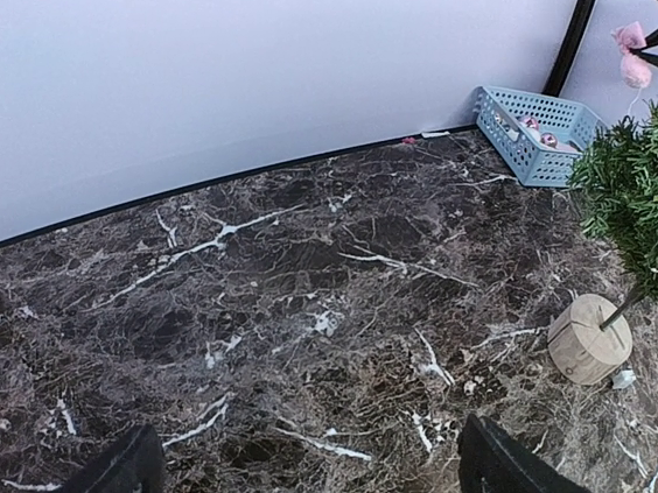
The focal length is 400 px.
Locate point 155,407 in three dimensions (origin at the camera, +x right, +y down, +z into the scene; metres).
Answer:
(-0.149, 0.142, 0.309)

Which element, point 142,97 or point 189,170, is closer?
point 142,97

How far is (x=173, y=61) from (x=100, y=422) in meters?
0.386

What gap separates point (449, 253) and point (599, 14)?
2.274 ft

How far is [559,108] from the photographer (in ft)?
2.387

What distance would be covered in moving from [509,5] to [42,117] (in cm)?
74.6

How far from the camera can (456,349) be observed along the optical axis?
391mm

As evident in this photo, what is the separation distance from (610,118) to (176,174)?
88.0cm

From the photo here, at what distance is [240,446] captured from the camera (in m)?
0.299

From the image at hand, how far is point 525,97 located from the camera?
698mm

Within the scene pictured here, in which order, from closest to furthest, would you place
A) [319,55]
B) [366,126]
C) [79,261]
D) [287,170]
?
1. [79,261]
2. [319,55]
3. [287,170]
4. [366,126]

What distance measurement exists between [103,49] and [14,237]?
28.2 cm

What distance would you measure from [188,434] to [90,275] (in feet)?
0.696

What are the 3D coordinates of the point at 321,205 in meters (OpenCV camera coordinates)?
(-0.010, -0.052, 0.508)

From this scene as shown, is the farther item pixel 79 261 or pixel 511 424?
pixel 79 261

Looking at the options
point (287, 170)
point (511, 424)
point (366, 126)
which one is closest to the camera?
point (511, 424)

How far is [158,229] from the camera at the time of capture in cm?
44.6

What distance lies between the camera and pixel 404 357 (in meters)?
0.379

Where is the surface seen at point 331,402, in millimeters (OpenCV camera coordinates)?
(4, 139, 339)

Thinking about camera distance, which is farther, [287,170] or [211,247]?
[287,170]

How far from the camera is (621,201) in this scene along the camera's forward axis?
25.0cm

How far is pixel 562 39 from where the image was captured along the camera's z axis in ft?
2.340

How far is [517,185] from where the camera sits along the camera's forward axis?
605mm
